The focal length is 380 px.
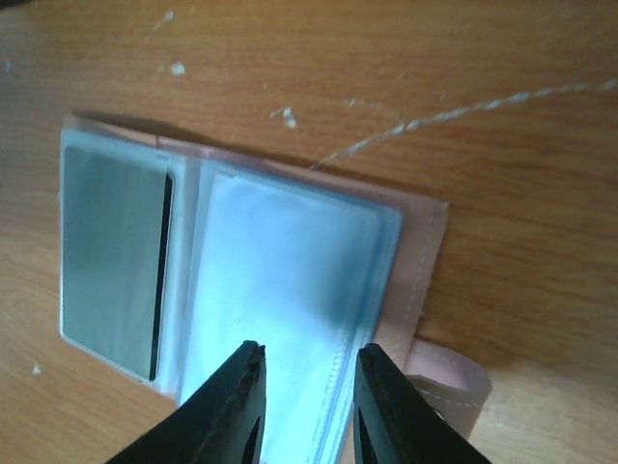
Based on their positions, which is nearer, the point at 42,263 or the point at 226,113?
the point at 226,113

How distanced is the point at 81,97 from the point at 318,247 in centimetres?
12.4

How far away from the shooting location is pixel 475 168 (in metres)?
0.099

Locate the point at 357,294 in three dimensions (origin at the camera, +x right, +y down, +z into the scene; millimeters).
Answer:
(15, 19, 112)

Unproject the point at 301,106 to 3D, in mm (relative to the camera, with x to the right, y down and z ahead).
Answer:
(-2, -38, 117)

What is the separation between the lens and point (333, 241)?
0.112 metres

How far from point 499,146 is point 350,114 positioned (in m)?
0.042

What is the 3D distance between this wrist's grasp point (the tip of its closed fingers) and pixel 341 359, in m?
0.024

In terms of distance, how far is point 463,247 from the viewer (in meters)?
0.104

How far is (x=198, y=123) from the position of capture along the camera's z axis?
13.4cm

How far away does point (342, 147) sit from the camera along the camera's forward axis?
0.373 feet

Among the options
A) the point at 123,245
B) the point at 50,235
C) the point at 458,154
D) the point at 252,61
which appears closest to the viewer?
the point at 458,154

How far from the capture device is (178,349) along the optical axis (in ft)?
0.477

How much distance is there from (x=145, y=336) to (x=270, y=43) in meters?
0.117

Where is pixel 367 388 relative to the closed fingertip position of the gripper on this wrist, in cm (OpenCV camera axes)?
(1.1, 0.0, -1.9)

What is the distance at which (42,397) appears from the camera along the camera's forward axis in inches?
8.16

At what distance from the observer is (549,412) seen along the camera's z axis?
0.330 ft

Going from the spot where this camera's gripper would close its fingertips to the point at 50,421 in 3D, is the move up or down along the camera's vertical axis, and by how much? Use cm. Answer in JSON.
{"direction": "down", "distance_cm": 7.4}

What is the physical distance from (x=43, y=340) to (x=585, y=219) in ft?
0.792

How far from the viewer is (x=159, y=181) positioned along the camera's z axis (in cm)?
13.3

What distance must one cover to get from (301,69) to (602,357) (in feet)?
0.370

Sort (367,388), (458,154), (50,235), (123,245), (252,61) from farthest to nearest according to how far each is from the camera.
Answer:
1. (50,235)
2. (123,245)
3. (252,61)
4. (458,154)
5. (367,388)

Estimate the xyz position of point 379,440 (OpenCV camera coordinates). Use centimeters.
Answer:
(1.3, 3.8, 6.7)

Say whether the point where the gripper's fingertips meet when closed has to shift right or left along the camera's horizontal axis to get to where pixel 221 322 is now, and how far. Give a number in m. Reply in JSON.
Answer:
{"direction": "left", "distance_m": 0.032}

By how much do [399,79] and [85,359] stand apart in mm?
190

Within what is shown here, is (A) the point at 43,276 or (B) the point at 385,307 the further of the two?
(A) the point at 43,276

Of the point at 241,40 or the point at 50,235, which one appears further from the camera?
the point at 50,235
